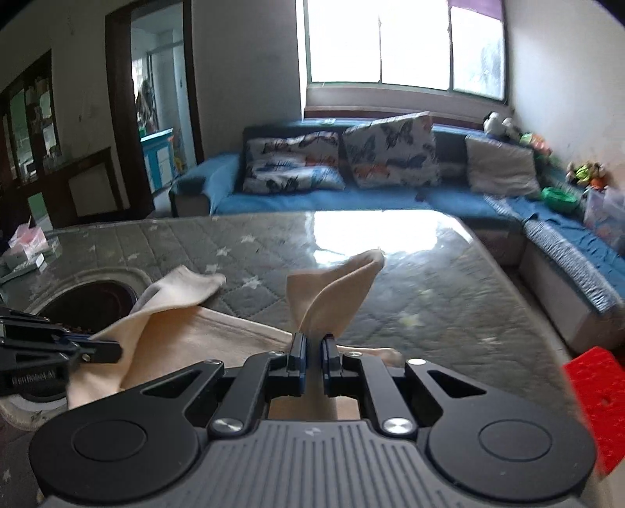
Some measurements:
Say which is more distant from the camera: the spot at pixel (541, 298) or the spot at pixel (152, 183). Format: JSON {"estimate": "spot at pixel (152, 183)"}
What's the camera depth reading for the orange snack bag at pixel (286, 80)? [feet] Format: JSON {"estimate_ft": null}
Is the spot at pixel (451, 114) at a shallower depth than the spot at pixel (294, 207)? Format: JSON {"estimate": false}
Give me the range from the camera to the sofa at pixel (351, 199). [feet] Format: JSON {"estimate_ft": 4.9}
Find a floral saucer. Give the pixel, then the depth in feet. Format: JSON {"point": null, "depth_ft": null}
